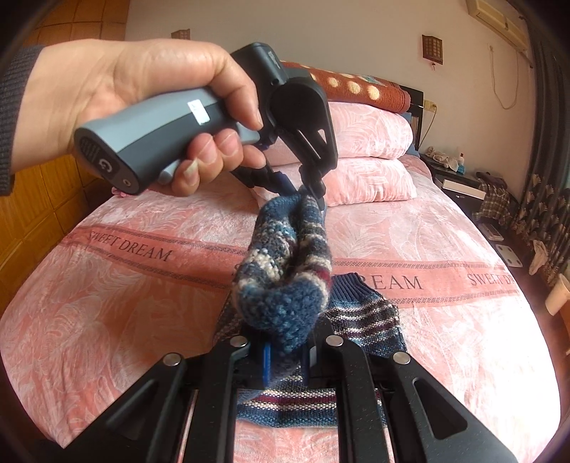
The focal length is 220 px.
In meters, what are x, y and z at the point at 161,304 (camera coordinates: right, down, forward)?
(-0.243, 0.122, 0.365)

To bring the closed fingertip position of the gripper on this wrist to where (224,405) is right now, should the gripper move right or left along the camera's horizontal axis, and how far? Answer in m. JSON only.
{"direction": "left", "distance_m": 0.018}

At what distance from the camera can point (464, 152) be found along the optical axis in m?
1.349

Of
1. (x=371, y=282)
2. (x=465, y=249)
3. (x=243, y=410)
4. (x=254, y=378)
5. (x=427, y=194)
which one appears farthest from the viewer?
(x=427, y=194)

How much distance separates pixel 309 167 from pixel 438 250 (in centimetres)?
53.1

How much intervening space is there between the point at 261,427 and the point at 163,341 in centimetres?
21.3

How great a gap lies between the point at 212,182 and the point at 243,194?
0.633ft

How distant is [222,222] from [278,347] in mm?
555

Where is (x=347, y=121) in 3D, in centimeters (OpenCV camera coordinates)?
(17.1, -33.4, 52.4)

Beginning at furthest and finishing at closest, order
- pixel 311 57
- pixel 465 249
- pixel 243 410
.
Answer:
1. pixel 311 57
2. pixel 465 249
3. pixel 243 410

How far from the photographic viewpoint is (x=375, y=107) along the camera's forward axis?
0.564 metres

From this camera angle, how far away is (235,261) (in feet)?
1.559

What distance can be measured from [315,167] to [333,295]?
255mm

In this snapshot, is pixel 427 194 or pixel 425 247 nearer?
pixel 425 247

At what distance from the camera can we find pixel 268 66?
0.104 m

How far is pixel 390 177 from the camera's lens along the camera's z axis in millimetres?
664

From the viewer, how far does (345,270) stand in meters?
0.459

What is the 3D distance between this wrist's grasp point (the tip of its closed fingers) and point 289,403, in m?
0.207

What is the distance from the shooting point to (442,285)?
413 mm

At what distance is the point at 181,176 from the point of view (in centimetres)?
9.0

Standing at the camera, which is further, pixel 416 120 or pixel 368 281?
pixel 416 120

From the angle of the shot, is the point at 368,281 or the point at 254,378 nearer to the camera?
the point at 254,378

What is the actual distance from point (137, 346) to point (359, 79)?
0.879m

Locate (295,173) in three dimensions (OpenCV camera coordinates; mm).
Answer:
(27, -192, 591)

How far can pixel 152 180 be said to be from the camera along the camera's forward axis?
0.080 m

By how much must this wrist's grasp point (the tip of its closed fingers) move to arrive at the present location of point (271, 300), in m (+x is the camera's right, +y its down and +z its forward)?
(-0.006, -0.015, -0.051)

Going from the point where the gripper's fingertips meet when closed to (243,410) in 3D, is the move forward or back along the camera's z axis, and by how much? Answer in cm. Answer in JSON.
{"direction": "forward", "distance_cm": 9.5}
